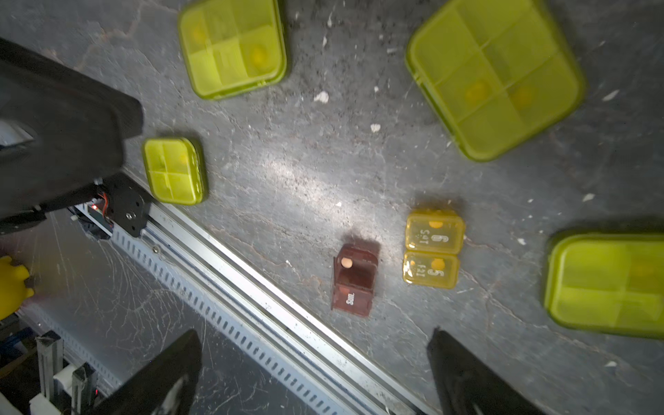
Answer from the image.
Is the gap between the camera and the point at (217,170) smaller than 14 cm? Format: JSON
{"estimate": false}

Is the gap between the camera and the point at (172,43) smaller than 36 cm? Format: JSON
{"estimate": true}

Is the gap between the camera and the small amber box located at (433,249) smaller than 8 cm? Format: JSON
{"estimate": false}

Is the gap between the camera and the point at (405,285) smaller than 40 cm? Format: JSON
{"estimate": true}

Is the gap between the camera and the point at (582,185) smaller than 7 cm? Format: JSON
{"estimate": false}

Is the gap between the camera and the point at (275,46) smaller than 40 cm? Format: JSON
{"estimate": true}

